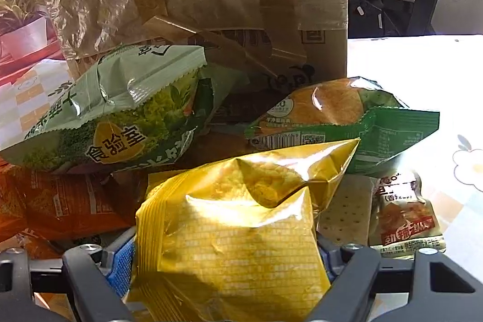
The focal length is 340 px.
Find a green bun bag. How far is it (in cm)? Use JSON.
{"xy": [137, 108], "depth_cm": 18.7}
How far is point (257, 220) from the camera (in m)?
0.11
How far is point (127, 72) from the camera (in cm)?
19.4
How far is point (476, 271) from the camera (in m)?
0.17
